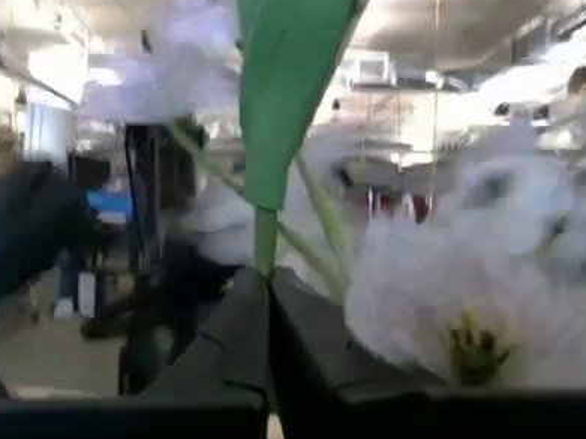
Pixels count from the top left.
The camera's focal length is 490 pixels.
<question>Tell me how far into the scene point column 570, row 41 sits, measured from the camera. (in cm) Tell me briefly.</question>
<answer>I'd estimate 406.3 centimetres.</answer>
<question>How do point column 585, row 412 and point column 3, row 209 compare, which is closer to the camera? Tell me briefly.</question>
<answer>point column 585, row 412</answer>
<question>Could you estimate how far point column 276, row 282 is from the camera in cm? Tell me briefly.</question>
<answer>Roughly 9.6 centimetres.</answer>
<question>Give me the range from the camera to point column 399, row 66. (in cm) Tell me briefly.</question>
<answer>It's about 474.2 centimetres away.</answer>
<question>Which sits in front relative to the camera, point column 399, row 364 or point column 5, row 51? Tell me briefly.</question>
<answer>Point column 399, row 364 sits closer.</answer>
